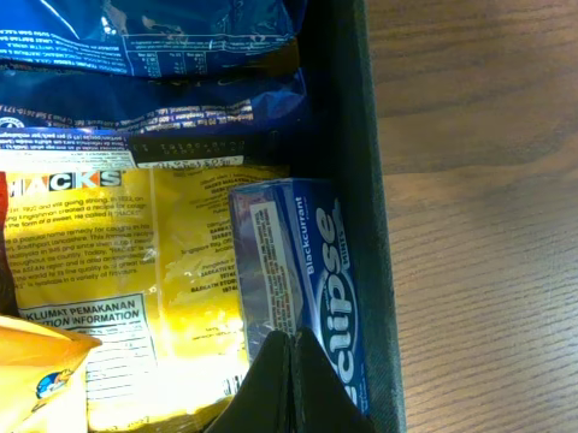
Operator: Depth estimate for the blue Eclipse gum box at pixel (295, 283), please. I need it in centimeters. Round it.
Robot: 11 centimeters
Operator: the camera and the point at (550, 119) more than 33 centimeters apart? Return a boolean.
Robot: False
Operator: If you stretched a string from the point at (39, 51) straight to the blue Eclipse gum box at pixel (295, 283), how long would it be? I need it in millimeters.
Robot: 101 millimeters
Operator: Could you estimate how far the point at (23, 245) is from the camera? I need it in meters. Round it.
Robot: 0.12 meters
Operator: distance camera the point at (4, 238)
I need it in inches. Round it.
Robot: 5 inches
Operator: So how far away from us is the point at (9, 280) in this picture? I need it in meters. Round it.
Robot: 0.12 meters
